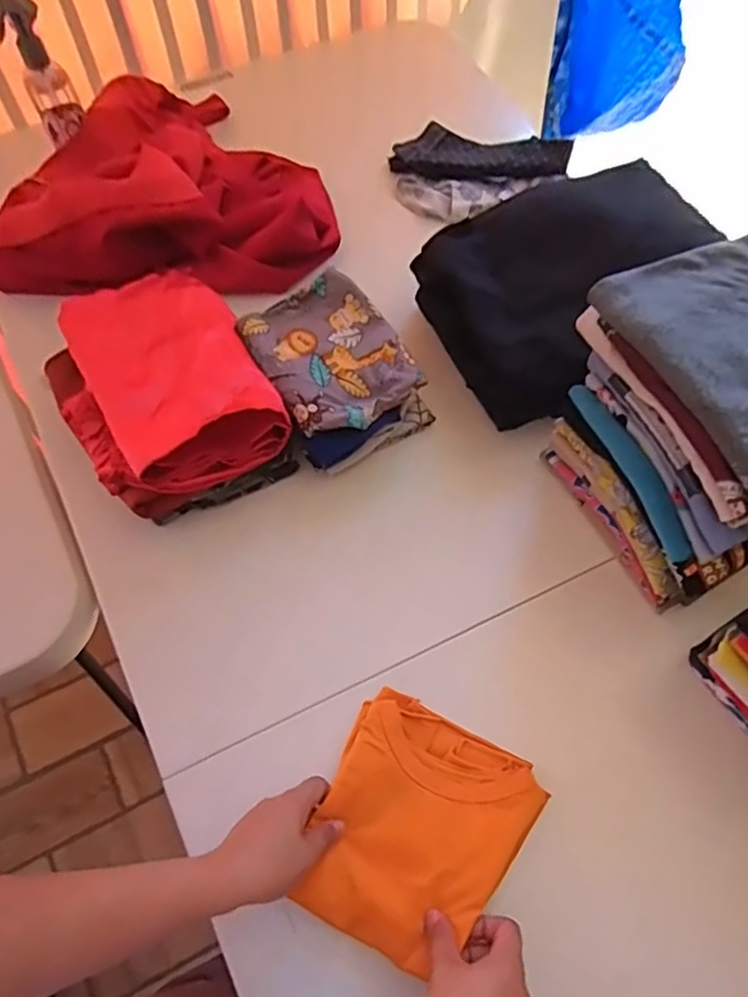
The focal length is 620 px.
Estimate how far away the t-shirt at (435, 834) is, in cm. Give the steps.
Opposite edges: (470, 732), (352, 938)
Real span: about 20.0 cm
Apparent span = sqrt((470 - 352)^2 + (938 - 732)^2) = 237 px
Distance from the camera = focal length * real span / apparent span = 620 * 20.0 / 237 = 52.3 cm
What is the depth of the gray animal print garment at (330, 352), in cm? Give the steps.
Opposite edges: (291, 292), (375, 422)
Real span: about 15.7 cm
Apparent span = sqrt((375 - 291)^2 + (422 - 292)^2) = 155 px
Distance from the camera = focal length * real span / apparent span = 620 * 15.7 / 155 = 62.8 cm
